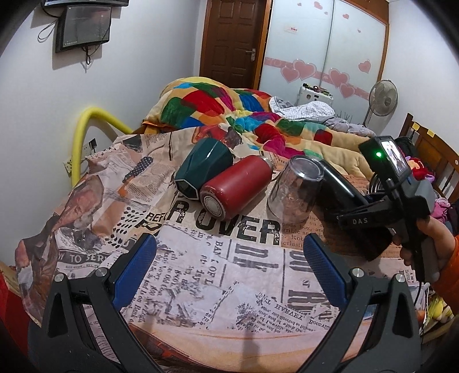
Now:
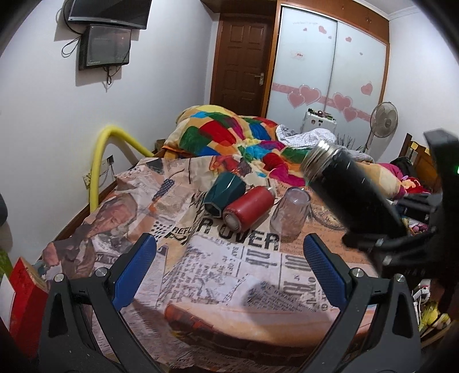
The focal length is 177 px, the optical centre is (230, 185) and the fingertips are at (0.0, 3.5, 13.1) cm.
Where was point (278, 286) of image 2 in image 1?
[280, 297]
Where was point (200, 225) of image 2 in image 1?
[171, 210]
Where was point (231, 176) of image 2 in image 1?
[212, 143]
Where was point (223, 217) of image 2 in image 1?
[201, 200]
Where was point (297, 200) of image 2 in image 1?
[305, 173]
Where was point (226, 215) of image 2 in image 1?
[204, 197]
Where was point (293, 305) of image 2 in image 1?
[301, 323]
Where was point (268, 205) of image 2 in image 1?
[264, 181]
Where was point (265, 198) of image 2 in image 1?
[260, 171]
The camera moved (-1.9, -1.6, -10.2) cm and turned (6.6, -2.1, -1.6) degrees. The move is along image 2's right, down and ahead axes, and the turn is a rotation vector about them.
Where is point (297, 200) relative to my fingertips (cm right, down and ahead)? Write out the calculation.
Same point in image 1: (305, 173)
Lens distortion: small
With the camera's turn undone = (305, 173) rotated by (-6.6, 2.1, 1.6) degrees = (313, 196)
Shift in x = 313 − 297 = 16 px
Pixels from centre = 313 − 230 = 83 px
Depth = (focal length × move right − pixels from centre × move ahead) ÷ shift = (177 × (-1.9) − 83 × (-10.2)) ÷ 16 = (-336.3 − (-846.6)) ÷ 16 = 510.3 ÷ 16 = 31.9 cm
Right of the camera ≈ 12.8 cm
Down from the camera ≈ 2.9 cm
From the fingertips = (right, down, depth) − fingertips = (12.8, 2.9, 31.9) − (0.0, 3.5, 13.1) = (12.8, -0.6, 18.8) cm
Is that point where the fingertips would close? no
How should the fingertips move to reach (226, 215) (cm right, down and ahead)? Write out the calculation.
Same point in image 1: (204, 197)
Lens distortion: small
With the camera's turn undone = (204, 197) rotated by (-6.6, 2.1, 1.6) degrees = (210, 217)
Shift in x = 210 − 226 = -16 px
Pixels from centre = 210 − 230 = -20 px
Depth = (focal length × move right − pixels from centre × move ahead) ÷ shift = (177 × (-1.9) − (-20) × (-10.2)) ÷ (-16) = (-336.3 − 204) ÷ (-16) = -540.3 ÷ (-16) = 33.8 cm
Right of the camera ≈ -0.7 cm
Down from the camera ≈ 5.9 cm
From the fingertips = (right, down, depth) − fingertips = (-0.7, 5.9, 33.8) − (0.0, 3.5, 13.1) = (-0.7, 2.4, 20.7) cm
Is that point where the fingertips would close? no
